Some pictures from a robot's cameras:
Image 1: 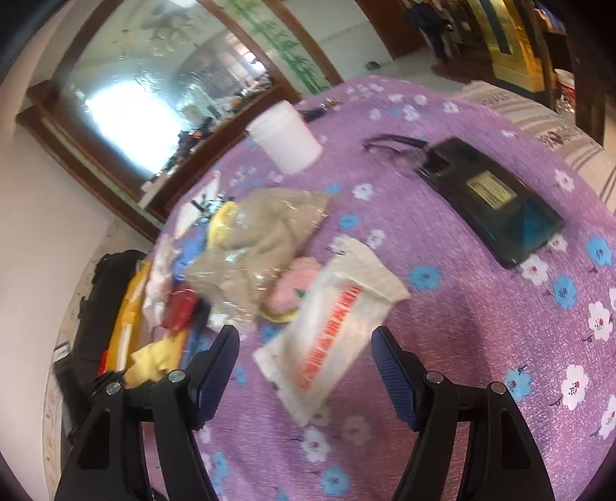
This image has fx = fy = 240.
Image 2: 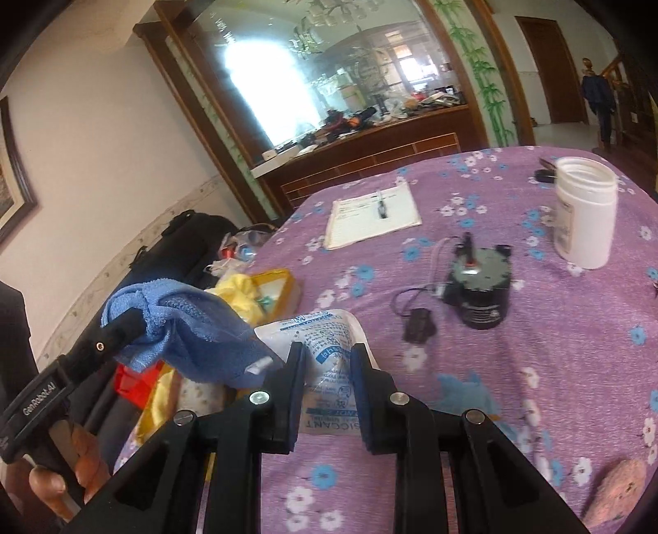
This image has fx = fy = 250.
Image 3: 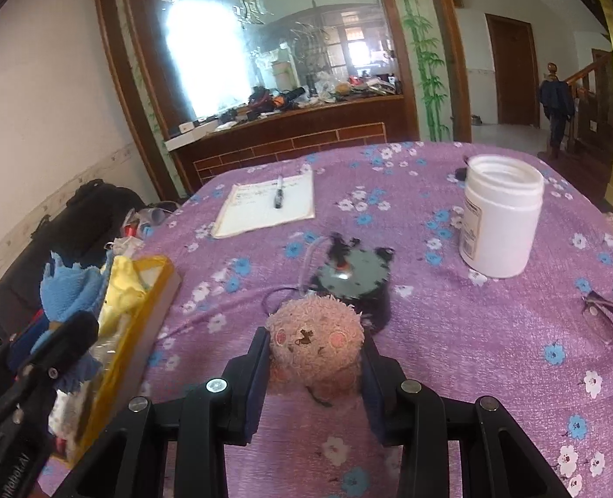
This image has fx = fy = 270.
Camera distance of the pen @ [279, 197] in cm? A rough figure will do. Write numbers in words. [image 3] Forty-seven centimetres.
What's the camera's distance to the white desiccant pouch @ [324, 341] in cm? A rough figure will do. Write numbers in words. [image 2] Twelve centimetres.
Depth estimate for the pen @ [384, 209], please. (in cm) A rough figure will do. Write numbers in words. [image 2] Forty-six centimetres.
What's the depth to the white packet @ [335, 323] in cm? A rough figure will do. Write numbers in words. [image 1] Fifteen centimetres.
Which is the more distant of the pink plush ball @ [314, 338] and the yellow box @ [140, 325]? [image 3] The yellow box.
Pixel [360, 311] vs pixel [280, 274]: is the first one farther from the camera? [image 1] Nope.
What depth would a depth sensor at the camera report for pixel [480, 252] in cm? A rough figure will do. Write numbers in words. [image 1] Fourteen centimetres.
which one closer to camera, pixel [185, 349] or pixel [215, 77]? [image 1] Pixel [185, 349].
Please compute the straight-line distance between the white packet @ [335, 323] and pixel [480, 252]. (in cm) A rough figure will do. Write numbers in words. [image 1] Twelve centimetres.
